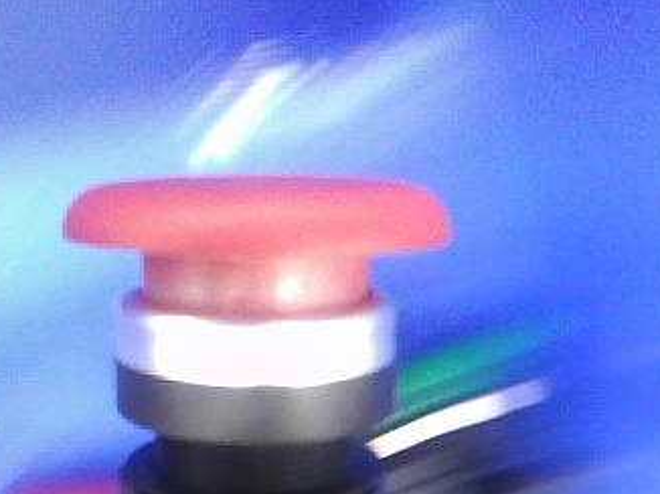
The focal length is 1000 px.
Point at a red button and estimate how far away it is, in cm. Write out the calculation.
Pixel: (258, 221)
Edge pixels: (257, 177), (257, 316)
Span in pixels = 316 - 177 = 139 px
Real span: about 1.4 cm
Distance from the camera = focal length * real span / span in pixels = 1000 * 1.4 / 139 = 10.1 cm
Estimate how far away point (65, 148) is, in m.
0.254
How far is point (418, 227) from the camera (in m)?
0.105
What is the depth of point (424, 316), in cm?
26.5
